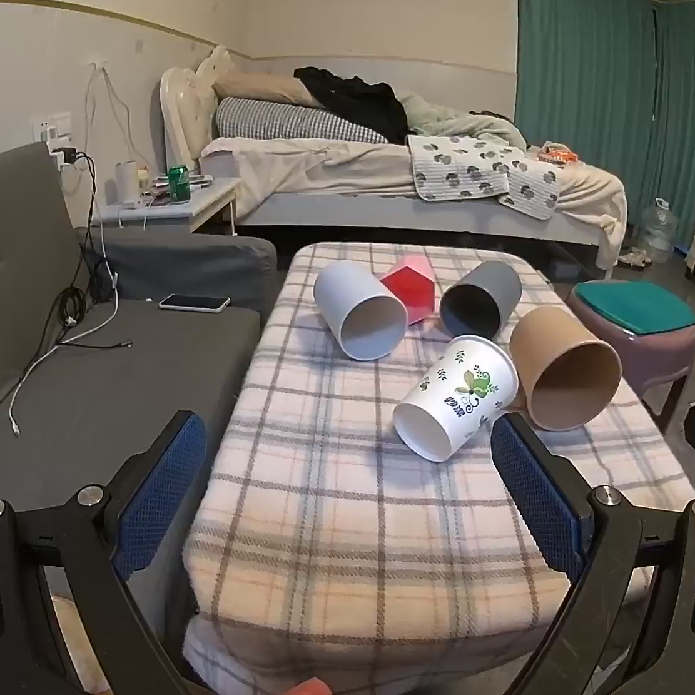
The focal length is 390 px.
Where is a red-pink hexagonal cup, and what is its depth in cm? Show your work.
Location: (412, 289)
Edges: (399, 263), (433, 313)
Apparent size = sqrt((433 - 399)^2 + (313 - 263)^2) = 60 px
Physical size: about 6.8 cm
Distance = focal length * physical size / apparent size = 390 * 6.8 / 60 = 44.2 cm
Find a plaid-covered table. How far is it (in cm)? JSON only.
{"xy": [362, 508], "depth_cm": 23.1}
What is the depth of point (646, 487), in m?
0.217
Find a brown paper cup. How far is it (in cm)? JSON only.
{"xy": [565, 376], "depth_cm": 32.4}
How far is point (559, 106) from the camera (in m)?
2.560
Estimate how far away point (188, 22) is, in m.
1.412
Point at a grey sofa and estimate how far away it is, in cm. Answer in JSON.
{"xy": [18, 358], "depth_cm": 56.6}
